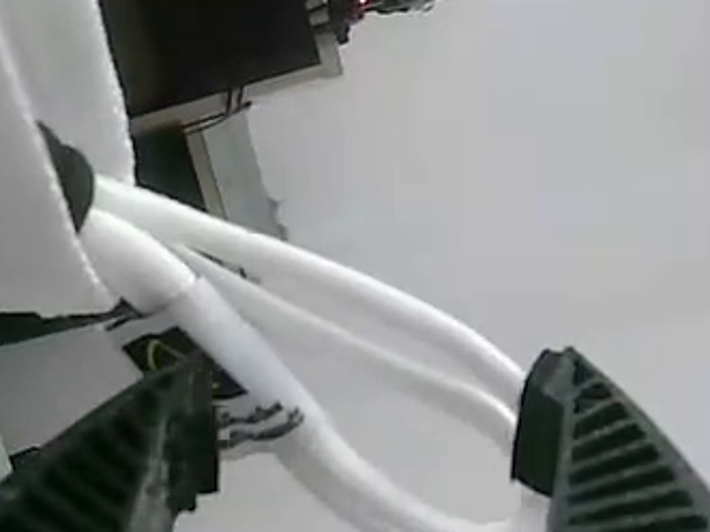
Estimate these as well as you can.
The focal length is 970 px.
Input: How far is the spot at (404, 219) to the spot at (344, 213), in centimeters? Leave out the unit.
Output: 11.6
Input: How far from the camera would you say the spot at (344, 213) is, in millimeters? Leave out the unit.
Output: 1870
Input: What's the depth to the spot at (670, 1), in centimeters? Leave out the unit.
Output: 184.4
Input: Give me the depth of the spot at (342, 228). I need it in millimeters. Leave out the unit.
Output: 1871
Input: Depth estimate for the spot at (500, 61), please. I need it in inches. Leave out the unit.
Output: 72.9
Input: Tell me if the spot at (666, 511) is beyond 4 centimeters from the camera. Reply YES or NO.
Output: YES
